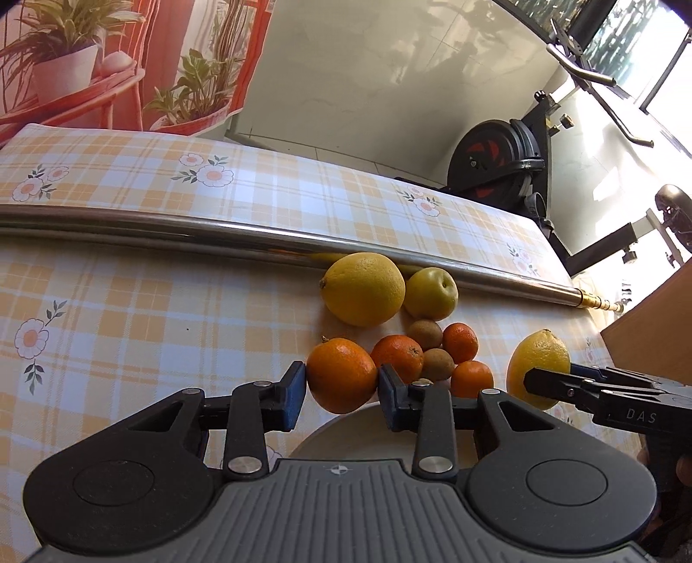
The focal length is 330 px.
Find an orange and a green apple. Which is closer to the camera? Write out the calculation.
Orange: pixel (340, 370), depth: about 13.7 cm
Green apple: pixel (431, 298), depth: about 25.6 cm
Comparison: 13.7 < 25.6
Answer: orange
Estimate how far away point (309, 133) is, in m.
1.27
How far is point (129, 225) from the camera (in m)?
0.20
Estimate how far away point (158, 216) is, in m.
0.21
